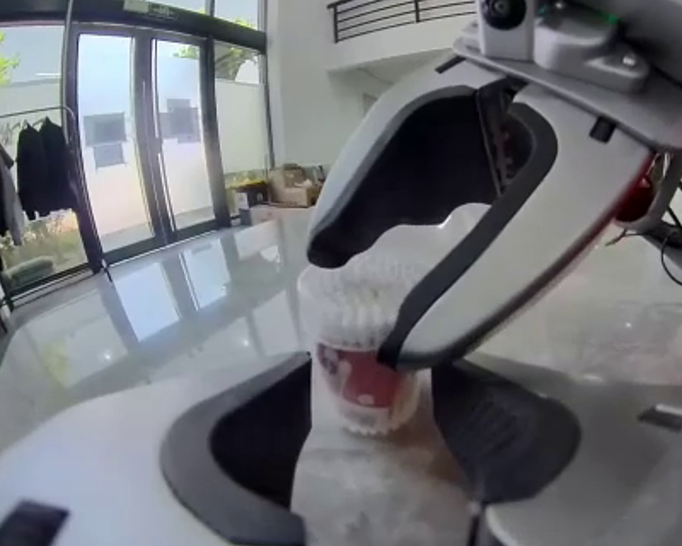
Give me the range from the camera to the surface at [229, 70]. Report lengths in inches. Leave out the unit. 93.2
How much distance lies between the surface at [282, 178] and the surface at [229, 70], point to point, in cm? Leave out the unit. 150.3
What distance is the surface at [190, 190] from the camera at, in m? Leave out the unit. 2.549
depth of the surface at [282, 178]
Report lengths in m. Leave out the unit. 2.940
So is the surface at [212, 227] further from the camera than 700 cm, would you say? No.
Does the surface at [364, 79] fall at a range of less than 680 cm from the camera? Yes.
